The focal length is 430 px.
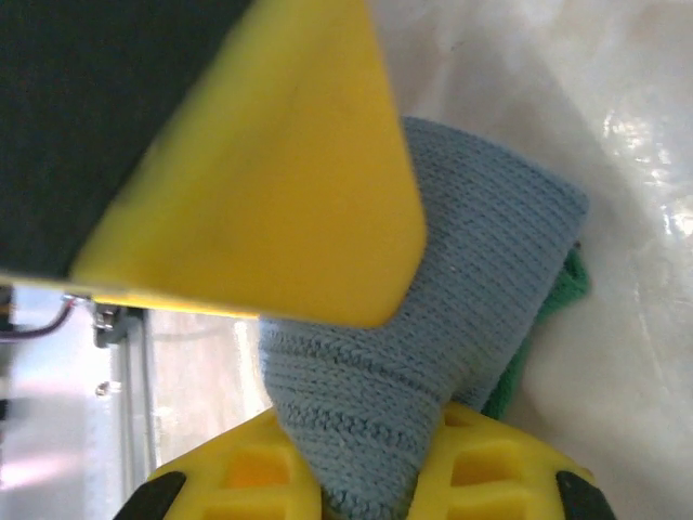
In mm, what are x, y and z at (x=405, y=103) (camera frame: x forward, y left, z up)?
(128, -18, 49)

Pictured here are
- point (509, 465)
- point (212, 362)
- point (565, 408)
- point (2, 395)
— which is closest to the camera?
point (509, 465)

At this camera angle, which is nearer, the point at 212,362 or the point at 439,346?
the point at 439,346

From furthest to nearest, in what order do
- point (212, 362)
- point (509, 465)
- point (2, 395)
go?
point (2, 395) → point (212, 362) → point (509, 465)

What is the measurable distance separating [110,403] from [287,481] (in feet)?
0.92

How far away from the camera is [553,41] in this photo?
0.318 feet

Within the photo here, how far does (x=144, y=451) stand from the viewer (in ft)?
0.79

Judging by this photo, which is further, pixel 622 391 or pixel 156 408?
pixel 156 408

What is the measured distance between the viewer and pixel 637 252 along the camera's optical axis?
3.15 inches

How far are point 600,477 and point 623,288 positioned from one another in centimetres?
3.6

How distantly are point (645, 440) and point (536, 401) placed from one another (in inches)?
0.78

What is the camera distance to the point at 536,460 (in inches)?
2.50

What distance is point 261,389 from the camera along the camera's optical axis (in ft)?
0.54

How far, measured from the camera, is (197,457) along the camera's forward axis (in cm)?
6.8

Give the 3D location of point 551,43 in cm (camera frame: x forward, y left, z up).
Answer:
(9.7, -4.7, 5.1)

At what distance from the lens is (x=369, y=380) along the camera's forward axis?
0.204 ft

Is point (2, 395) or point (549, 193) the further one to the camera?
point (2, 395)

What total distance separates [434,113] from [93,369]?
0.33 meters

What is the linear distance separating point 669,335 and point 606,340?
0.40 inches

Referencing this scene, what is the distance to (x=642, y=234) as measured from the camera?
0.08 metres

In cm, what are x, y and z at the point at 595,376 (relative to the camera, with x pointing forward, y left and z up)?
(8.3, -4.9, -2.2)

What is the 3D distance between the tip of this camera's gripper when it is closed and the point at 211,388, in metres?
0.12

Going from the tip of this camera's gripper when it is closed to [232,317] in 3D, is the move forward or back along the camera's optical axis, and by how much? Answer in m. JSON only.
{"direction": "forward", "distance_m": 0.093}

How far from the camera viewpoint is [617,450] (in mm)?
78

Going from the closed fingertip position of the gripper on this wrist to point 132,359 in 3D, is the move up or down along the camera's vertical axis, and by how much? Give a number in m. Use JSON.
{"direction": "down", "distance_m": 0.025}

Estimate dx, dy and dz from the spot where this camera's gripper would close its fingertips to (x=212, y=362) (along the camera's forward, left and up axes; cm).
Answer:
(10.1, 6.2, -0.9)

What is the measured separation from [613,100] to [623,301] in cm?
4.1
